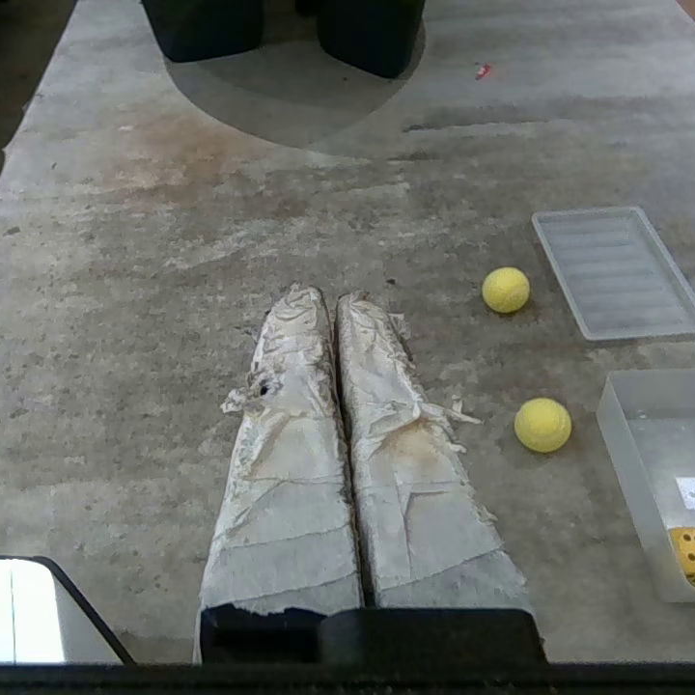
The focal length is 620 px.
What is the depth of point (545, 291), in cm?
92.4
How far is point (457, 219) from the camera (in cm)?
102.7
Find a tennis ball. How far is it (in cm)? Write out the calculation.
Position in the image: (542, 421)
Endpoints: (530, 449), (554, 401)
Span in the image = sqrt((554 - 530)**2 + (449 - 401)**2) = 54 px
Actual span ~ 6.6 cm
Distance = focal length * actual span / span in the image = 620 * 6.6 / 54 = 75.8 cm
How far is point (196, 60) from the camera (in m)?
1.446
